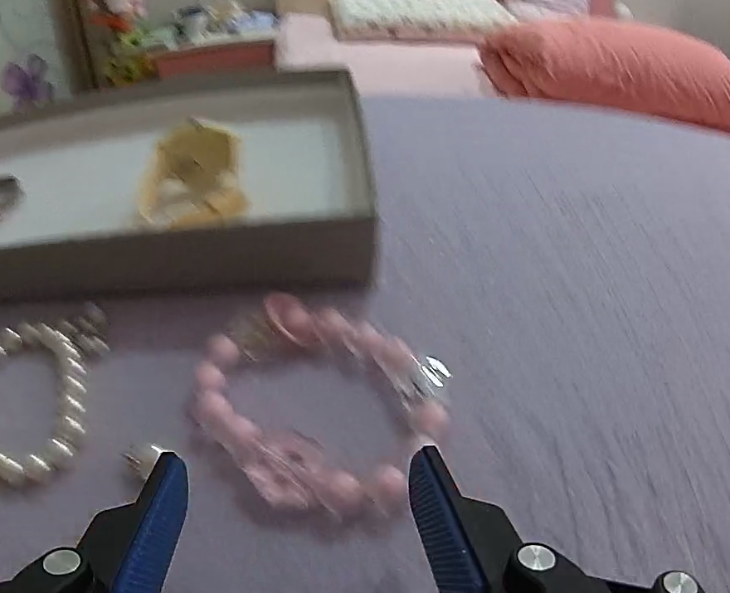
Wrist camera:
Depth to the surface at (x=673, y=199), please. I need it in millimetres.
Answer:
293 mm.
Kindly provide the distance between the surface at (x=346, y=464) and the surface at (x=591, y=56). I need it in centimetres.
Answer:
112.6 cm.
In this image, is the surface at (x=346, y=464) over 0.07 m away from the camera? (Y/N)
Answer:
Y.
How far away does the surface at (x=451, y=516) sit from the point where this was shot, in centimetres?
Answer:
9.1 cm.
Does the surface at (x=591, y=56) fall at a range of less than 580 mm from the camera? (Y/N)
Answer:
N.
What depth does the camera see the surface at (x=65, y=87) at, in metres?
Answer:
1.746 m.
